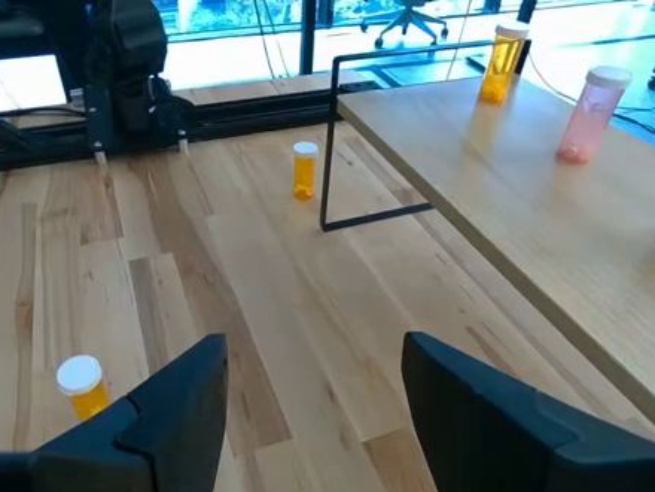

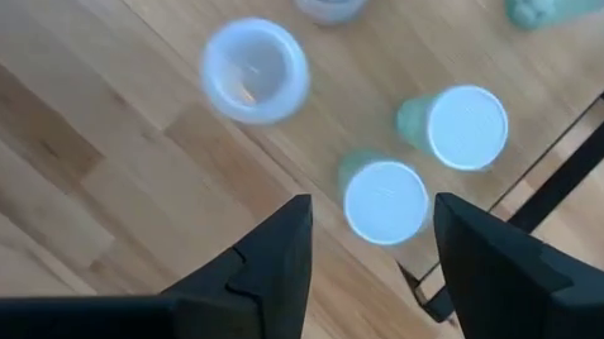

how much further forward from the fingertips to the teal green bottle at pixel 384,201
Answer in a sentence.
Along the gripper's pointing direction, the teal green bottle at pixel 384,201 lies ahead of the fingertips by 1.9 centimetres.

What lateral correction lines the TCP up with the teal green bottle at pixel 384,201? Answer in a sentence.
The lateral move that lines the hand up with the teal green bottle at pixel 384,201 is 0.3 centimetres right.

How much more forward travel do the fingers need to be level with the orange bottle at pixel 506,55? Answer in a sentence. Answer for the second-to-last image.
Only counting the approach direction, the orange bottle at pixel 506,55 is forward of the fingertip plane by 33.1 centimetres.

